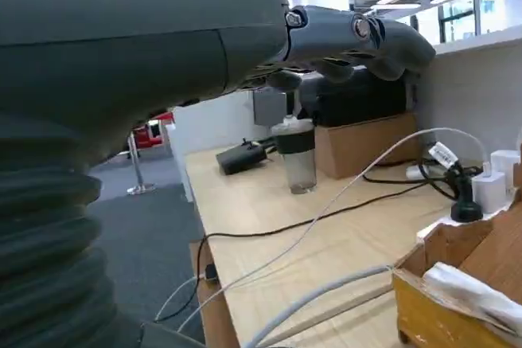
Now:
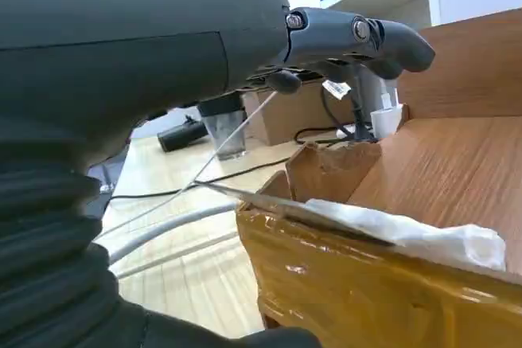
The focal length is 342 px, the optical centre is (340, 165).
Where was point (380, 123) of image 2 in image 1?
[484, 188]
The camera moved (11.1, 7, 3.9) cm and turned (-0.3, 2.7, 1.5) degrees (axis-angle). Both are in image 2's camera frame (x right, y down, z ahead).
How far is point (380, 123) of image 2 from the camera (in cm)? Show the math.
Match in image 1: (484, 188)
Lens distortion: small
Corrected for the turn = (484, 188) rotated by (0.3, -2.7, -1.5) degrees = (466, 182)
Shift in x = 466 − 380 = 86 px
Pixels from centre = 466 − 340 = 126 px
Depth = (focal length × move right − pixels from centre × move ahead) ÷ shift = (342 × 11.1 − 126 × 3.9) ÷ 86 = (3796.2 − 491.4) ÷ 86 = 3304.8 ÷ 86 = 38.4 cm
